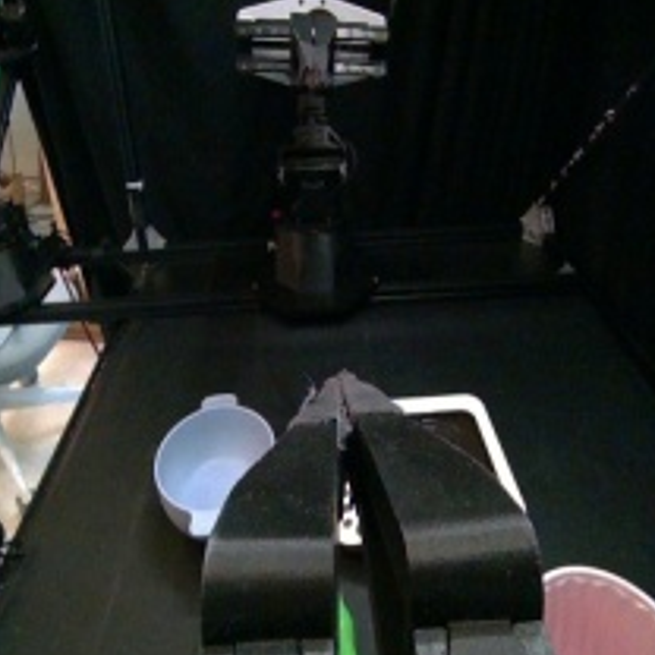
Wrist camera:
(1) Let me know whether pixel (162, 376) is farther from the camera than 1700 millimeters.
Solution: Nope
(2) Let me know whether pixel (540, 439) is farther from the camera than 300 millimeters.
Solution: Yep
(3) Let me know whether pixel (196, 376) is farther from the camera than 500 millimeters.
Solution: Yep
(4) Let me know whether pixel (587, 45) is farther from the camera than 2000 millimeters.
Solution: Nope
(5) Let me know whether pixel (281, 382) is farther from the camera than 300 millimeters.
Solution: Yep
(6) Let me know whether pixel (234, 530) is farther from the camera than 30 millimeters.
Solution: Yep
